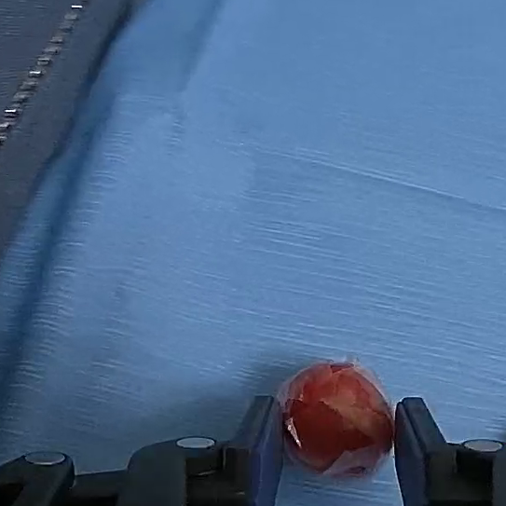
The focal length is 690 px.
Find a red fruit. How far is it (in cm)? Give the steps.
Location: (337, 431)
Edges: (328, 362), (347, 476)
Apparent size = sqrt((347 - 328)^2 + (476 - 362)^2) = 116 px
Actual size: about 2.6 cm
Depth = focal length * actual size / apparent size = 690 * 2.6 / 116 = 15.5 cm
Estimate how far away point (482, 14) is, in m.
0.33
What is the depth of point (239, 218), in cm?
22.7
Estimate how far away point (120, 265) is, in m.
0.20
